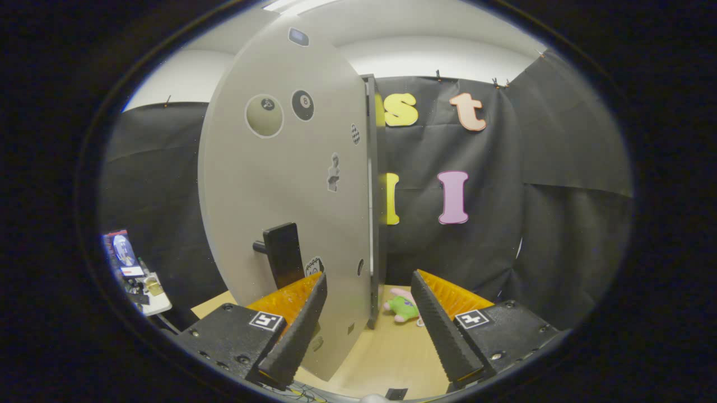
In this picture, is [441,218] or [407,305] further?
[441,218]

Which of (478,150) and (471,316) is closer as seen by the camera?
(471,316)

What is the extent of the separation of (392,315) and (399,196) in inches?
25.34

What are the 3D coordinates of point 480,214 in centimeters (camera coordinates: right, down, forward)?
(58.2, 3.0, 78.1)

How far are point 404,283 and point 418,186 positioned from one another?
2.088 feet

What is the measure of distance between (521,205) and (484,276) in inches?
19.44

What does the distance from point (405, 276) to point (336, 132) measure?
956 millimetres

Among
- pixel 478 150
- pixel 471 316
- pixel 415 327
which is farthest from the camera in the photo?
pixel 478 150

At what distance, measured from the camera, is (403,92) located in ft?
2.638

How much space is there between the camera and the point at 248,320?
6.2 centimetres

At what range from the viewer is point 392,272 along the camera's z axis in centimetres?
98.8

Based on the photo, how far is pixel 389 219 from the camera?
0.944 metres

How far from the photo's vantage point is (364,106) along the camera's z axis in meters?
0.365

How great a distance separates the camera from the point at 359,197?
1.198 ft

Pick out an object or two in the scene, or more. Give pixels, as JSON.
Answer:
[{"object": "grey shoe cabinet door", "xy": [280, 179]}, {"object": "small white table", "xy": [155, 301]}, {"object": "wooden floor", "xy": [386, 358]}, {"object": "dark handle", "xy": [283, 254]}]

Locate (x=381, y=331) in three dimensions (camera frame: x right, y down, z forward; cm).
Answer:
(6.7, 52.6, 53.7)

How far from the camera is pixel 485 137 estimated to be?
707 mm

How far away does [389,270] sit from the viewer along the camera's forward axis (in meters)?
0.992
